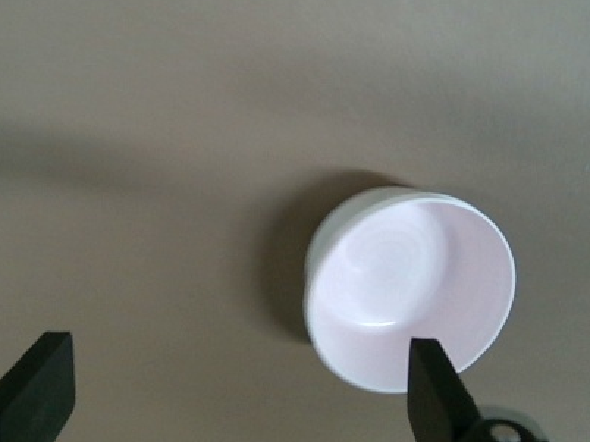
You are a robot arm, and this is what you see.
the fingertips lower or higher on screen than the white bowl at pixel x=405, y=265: Lower.
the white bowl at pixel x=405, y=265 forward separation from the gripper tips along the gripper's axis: 17.5 centimeters.
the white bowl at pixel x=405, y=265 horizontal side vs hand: Right.
